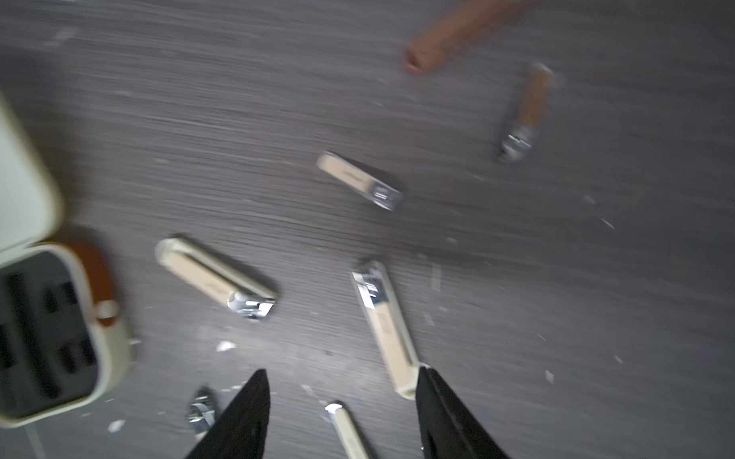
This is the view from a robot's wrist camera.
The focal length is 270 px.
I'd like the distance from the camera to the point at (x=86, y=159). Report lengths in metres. 0.191
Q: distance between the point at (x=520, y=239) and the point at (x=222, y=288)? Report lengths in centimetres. 20.0
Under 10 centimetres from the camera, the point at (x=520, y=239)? No.
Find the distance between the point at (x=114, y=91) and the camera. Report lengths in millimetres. 188
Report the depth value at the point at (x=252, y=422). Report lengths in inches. 3.0
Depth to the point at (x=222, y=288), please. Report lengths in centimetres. 18.0
